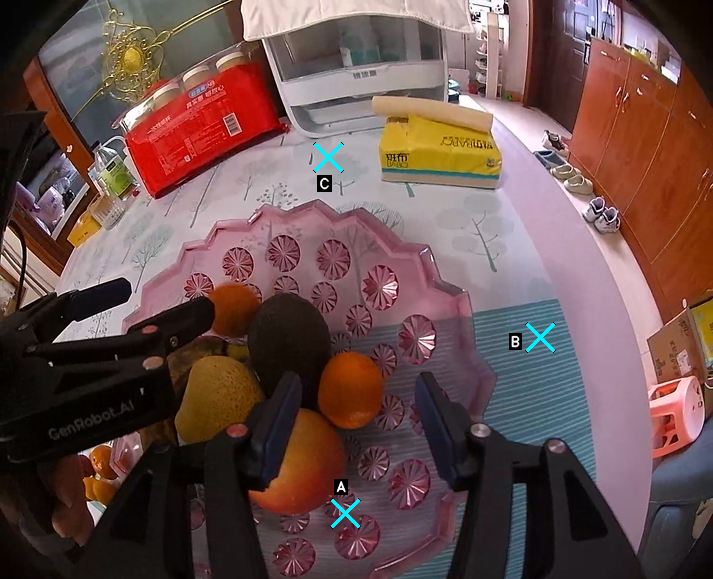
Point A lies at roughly 126 mm from the camera.
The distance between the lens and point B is 184 mm.
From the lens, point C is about 341 mm away.
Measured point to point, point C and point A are 395 mm apart.
